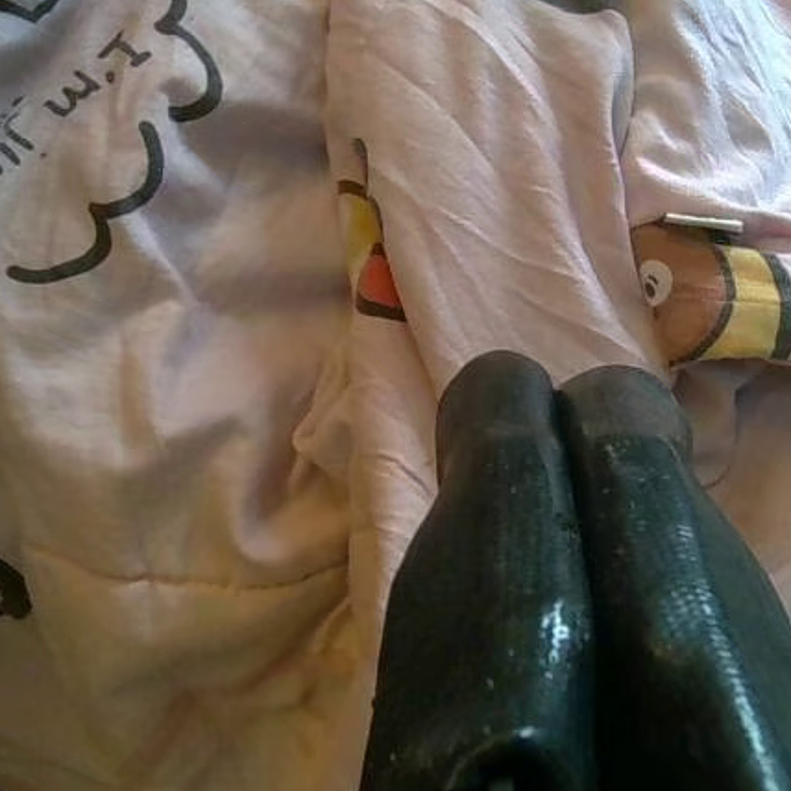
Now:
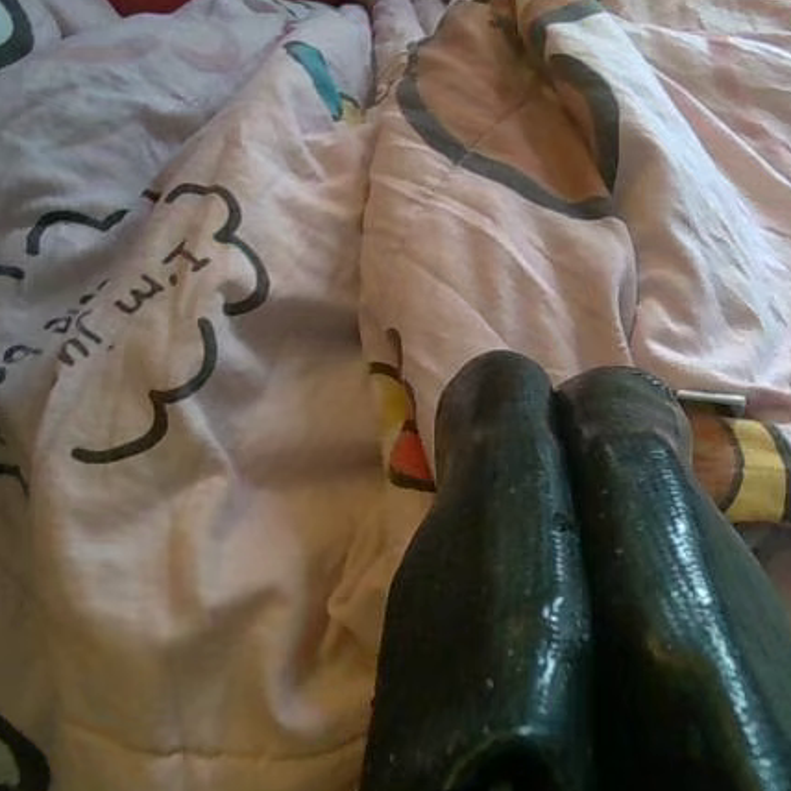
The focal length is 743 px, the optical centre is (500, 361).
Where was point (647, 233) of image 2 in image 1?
[648, 30]
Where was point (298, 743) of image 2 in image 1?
[266, 574]
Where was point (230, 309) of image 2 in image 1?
[177, 114]
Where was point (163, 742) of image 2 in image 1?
[127, 568]
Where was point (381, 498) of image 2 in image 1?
[349, 327]
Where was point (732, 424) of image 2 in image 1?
[726, 251]
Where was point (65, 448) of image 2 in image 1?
[0, 266]
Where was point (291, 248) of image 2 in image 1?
[247, 45]
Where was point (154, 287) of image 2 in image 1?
[89, 85]
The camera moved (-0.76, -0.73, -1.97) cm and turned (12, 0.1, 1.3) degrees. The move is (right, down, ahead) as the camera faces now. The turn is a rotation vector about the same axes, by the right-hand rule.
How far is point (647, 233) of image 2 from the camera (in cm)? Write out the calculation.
In image 1: (648, 30)
Lens distortion: small
With the camera's turn undone = (648, 30) rotated by (-12, -0.1, -1.3) degrees = (632, 200)
Parallax in y = 200 − 233 = -33 px
Pixels from centre = 200 − 361 = -161 px
Depth = (focal length × move down − pixels from centre × move ahead) ÷ parallax = (743 × (-0.73) − (-161) × (-1.97)) ÷ (-33) = (-542.39 − 317.17) ÷ (-33) = -859.56 ÷ (-33) = 26.0 cm
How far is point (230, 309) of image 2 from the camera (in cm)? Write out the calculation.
In image 1: (177, 114)
Lens distortion: small
With the camera's turn undone = (177, 114) rotated by (-12, -0.1, -1.3) degrees = (186, 285)
Parallax in x = 186 − 230 = -44 px
Pixels from centre = 186 − 500 = -314 px
Depth = (focal length × move right − pixels from centre × move ahead) ÷ parallax = (743 × (-0.76) − (-314) × (-1.97)) ÷ (-44) = (-564.68 − 618.58) ÷ (-44) = -1183.26 ÷ (-44) = 26.9 cm
